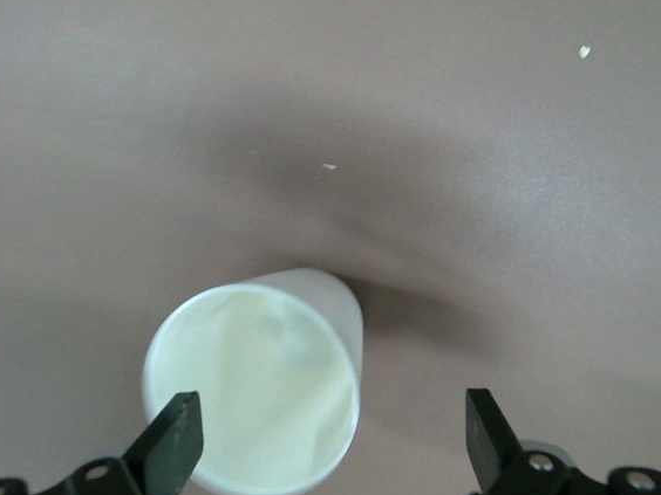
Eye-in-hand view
finger-to-cup located at (x=273, y=348) gap ... 0.074 m
